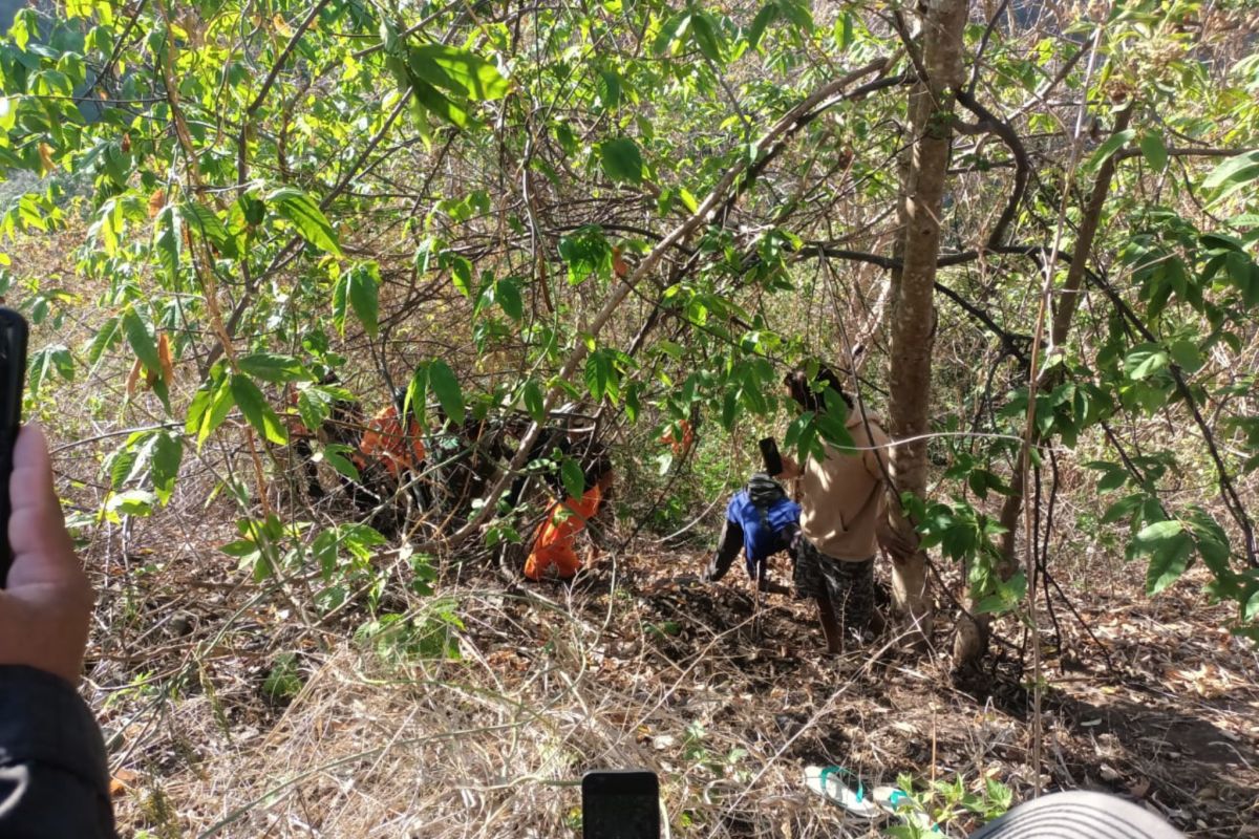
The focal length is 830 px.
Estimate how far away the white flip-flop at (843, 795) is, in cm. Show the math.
Edge pixels: (804, 768), (883, 812)
Real size ~ 27.6 cm
Size in pixels = sqrt((883 - 804)**2 + (812 - 768)**2) = 90 px
Distance from the camera = focal length * real size / size in pixels = 830 * 27.6 / 90 = 254.5 cm
